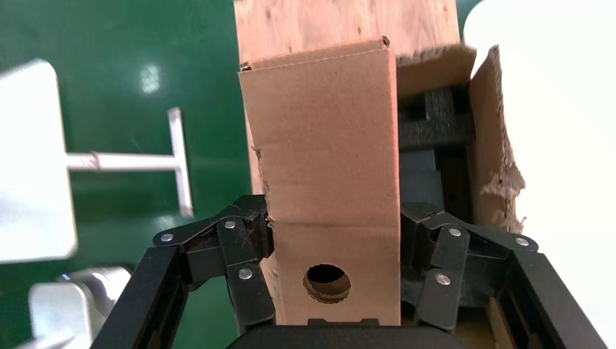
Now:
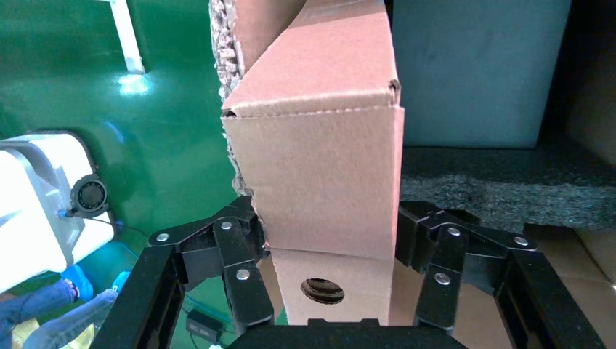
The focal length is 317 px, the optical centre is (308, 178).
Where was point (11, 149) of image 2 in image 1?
[81, 284]
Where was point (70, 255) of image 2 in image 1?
out of view
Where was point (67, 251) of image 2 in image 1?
out of view
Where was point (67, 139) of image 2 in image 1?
[123, 274]
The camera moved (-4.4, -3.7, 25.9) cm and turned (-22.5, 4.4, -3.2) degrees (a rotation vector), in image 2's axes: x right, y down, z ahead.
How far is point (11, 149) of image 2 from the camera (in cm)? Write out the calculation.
Same point in image 1: (81, 284)
Lens distortion: small
Without the rotation = (81, 284) rotated by (22.5, -4.4, 3.2) degrees = (51, 145)
Disparity in x = 51 - 11 = 40 px
Pixels from centre = 51 - 308 = -257 px
Depth = (focal length × move right - pixels from centre × move ahead) / disparity = (317 × (-4.4) - (-257) × 25.9) / 40 = (-1394.8 - (-6656.3)) / 40 = 5261.5 / 40 = 131.5 cm
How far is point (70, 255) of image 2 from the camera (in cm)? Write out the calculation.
Same point in image 1: out of view, so can't triangulate
Depth by eye ≈ 150.9 cm
